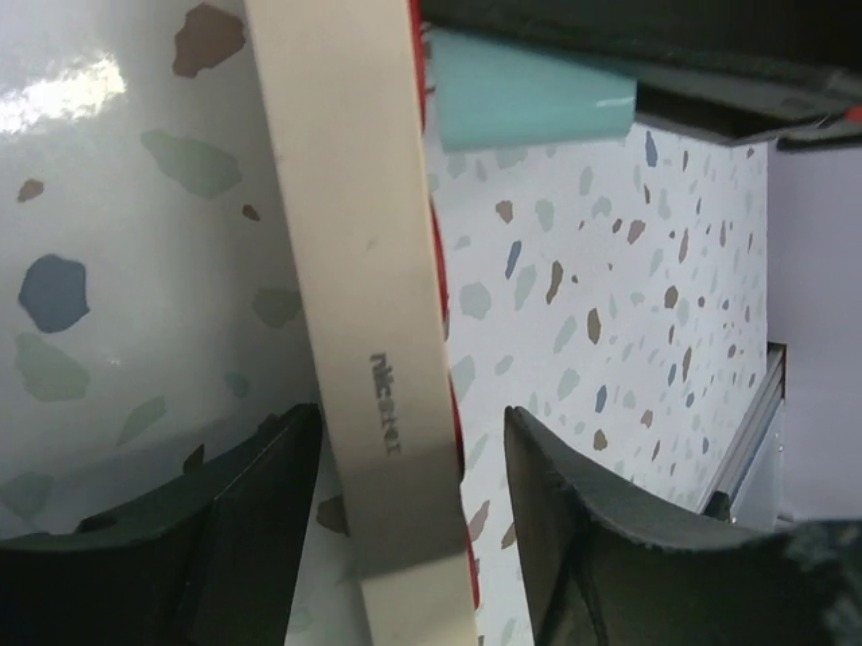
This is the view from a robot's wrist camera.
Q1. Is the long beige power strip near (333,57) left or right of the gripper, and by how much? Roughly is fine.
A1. 1 centimeter to the left

